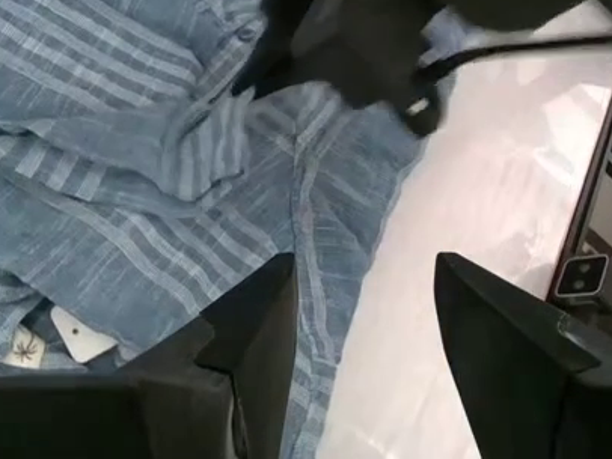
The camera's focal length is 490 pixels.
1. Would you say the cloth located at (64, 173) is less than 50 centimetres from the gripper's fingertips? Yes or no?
Yes
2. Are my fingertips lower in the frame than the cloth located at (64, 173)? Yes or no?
Yes
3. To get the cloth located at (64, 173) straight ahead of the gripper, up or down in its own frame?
Down
